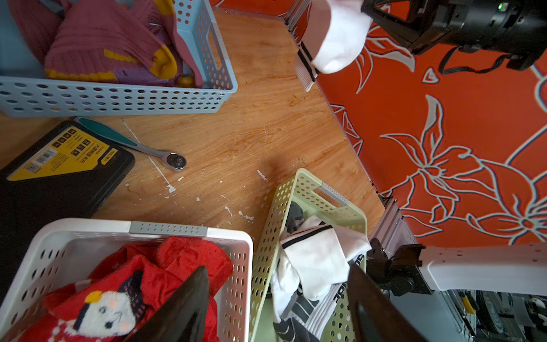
Query: If the robot finishes with the white sock @ (316, 257) and moves on to the teal handle @ (90, 124), is its sideways motion in the image to the right or left?
(A) right
(B) left
Result: (B)
Query: From the camera's spot, on which side of the teal handle @ (90, 124) should I tell someone to look for the white sock @ (316, 257), right or left?
(A) left
(B) right
Result: (B)
Query: Reading the image from its top edge downward, does the teal handle @ (90, 124) come before the white sock @ (316, 257)?
(A) no
(B) yes
Result: (B)
